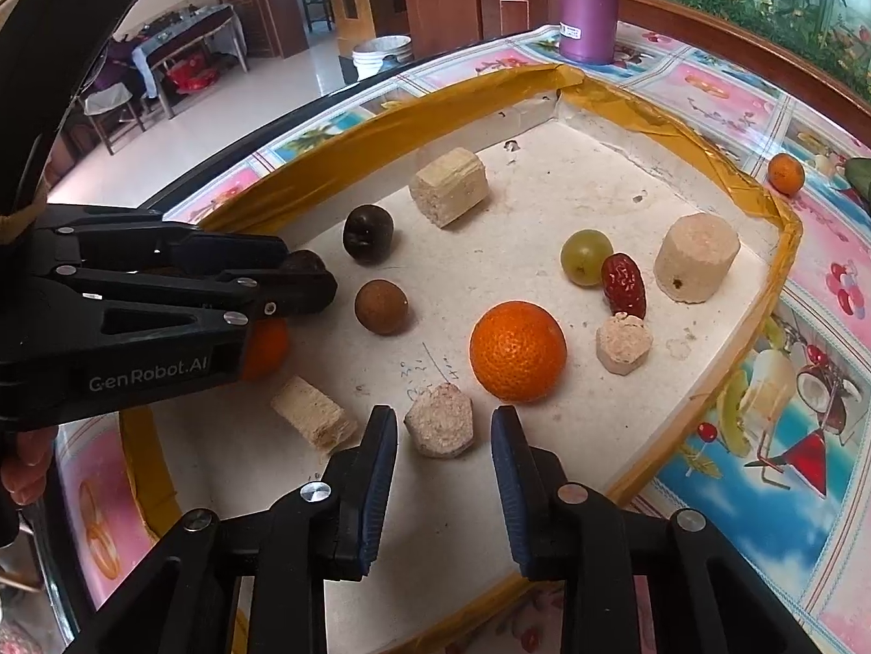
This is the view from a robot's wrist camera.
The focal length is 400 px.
(1) Which arrow key, left or right, moves a cursor on this image from the green grape seen at column 589, row 248 toward the chunk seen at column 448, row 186?
Solution: Left
(2) With zero at the image's left edge, would a horizontal ruler reading at the green grape seen at column 589, row 248 exceed one at the chunk?
Solution: Yes
(3) Which direction, right or left, would a camera pan that heads toward the wrinkled red date?
Solution: Right
(4) If the camera were level and pointing due north, would the wrinkled red date be toward the west or east?
Solution: East
(5) Sweeping upward from the bottom border of the picture, would the wrinkled red date be reached before the purple flask?
Solution: Yes
(6) Turning the photo upside down by spinning it 180 degrees, on which side would the purple flask appear, right or left?
Solution: Left
